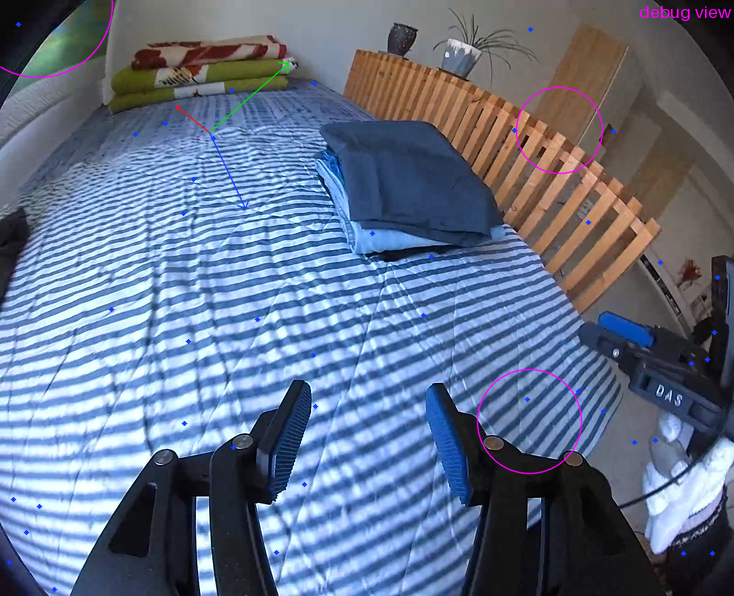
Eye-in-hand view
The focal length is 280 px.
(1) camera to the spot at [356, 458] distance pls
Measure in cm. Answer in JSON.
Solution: {"estimate_cm": 25.2}
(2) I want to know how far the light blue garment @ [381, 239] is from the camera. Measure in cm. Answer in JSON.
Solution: {"estimate_cm": 38.6}
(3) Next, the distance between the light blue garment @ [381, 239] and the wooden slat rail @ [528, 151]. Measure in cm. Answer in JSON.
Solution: {"estimate_cm": 48.2}
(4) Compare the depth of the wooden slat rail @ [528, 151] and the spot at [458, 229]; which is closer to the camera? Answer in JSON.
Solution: {"estimate": "spot at [458, 229]"}
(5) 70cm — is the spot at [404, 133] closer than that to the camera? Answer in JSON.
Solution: {"estimate": true}
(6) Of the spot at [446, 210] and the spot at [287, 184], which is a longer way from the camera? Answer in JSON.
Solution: {"estimate": "spot at [287, 184]"}
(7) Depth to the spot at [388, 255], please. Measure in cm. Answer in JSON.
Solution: {"estimate_cm": 43.3}
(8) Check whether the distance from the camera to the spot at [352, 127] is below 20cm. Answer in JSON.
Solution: {"estimate": false}
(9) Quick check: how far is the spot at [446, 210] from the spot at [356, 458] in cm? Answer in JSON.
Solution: {"estimate_cm": 35.3}
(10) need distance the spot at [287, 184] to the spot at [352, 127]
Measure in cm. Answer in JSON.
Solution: {"estimate_cm": 16.6}
